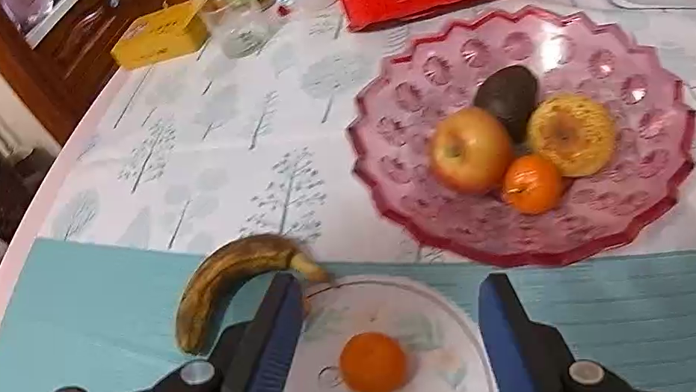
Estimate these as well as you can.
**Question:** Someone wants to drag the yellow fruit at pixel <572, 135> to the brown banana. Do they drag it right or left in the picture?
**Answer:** Left.

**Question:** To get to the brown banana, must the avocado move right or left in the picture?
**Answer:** Left.

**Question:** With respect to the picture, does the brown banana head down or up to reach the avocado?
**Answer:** Up.

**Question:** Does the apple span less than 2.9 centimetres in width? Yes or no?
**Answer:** No.

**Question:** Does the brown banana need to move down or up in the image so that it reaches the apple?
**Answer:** Up.

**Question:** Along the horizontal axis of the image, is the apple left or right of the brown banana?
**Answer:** Right.

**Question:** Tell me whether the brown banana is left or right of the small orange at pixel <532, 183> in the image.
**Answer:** Left.

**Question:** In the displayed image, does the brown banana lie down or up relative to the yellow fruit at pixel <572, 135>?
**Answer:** Down.

